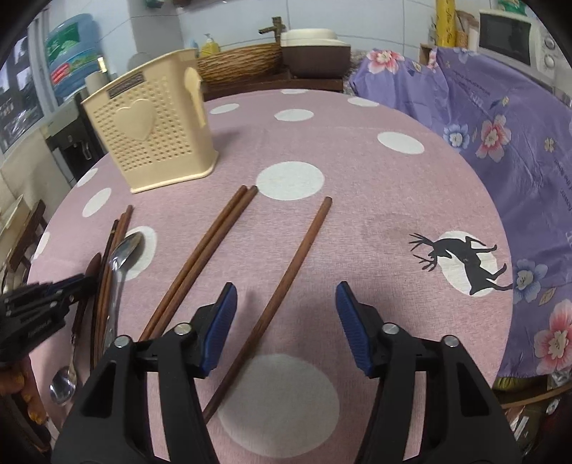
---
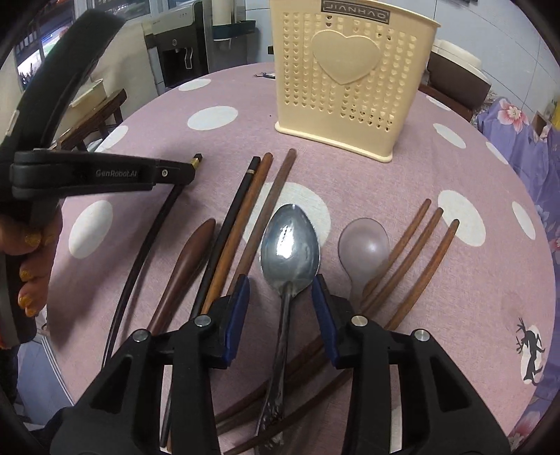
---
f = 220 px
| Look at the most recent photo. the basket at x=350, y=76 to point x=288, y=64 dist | 57 mm |
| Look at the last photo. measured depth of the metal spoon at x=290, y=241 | 123 mm |
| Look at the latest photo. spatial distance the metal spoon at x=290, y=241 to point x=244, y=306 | 46 mm |
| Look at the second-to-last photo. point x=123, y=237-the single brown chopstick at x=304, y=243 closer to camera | the single brown chopstick at x=304, y=243 |
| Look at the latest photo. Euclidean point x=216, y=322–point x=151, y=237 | 104 mm |
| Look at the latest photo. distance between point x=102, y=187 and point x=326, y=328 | 118 mm |
